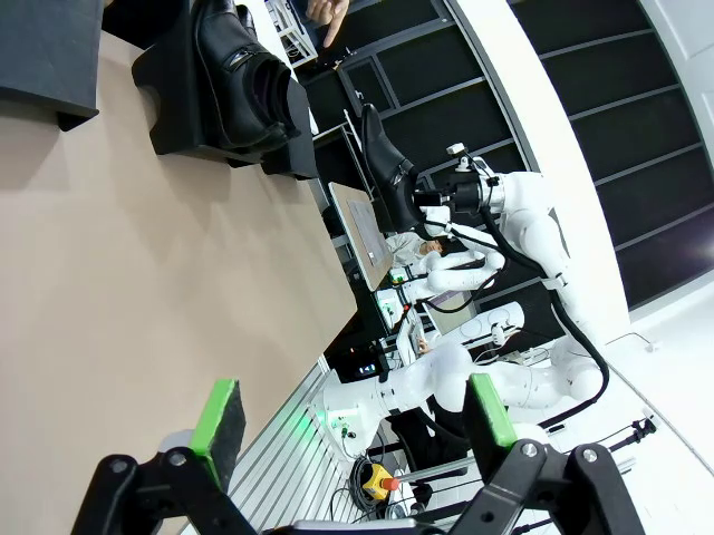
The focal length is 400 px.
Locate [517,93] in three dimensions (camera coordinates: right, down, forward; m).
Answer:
(1.853, -2.084, 4.082)

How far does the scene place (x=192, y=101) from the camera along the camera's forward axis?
469mm

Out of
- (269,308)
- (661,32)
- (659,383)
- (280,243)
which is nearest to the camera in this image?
(269,308)

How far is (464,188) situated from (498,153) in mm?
4123

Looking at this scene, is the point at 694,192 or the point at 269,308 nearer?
the point at 269,308

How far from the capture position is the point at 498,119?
441.9 cm

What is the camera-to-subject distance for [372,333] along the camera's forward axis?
205.3 cm

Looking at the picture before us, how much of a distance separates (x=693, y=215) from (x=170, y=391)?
5.485 m

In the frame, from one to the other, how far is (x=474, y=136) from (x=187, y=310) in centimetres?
471.3

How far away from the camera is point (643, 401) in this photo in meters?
2.754

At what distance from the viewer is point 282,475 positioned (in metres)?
0.722

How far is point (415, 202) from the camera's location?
32.74 inches

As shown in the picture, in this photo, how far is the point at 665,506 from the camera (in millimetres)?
1608

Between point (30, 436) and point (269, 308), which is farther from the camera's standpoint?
point (269, 308)

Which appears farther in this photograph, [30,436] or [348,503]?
[348,503]

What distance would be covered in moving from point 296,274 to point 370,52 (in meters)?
4.876

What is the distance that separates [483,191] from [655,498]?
2.401m

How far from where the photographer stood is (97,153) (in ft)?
1.205

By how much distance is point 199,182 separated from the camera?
571mm

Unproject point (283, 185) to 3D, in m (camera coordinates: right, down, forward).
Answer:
(-0.172, -0.210, 0.936)

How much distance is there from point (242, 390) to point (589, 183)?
180.85 inches

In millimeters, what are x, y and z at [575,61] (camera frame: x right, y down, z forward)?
(2607, -2527, 3848)

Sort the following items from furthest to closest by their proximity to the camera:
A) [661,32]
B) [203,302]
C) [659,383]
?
[661,32]
[659,383]
[203,302]
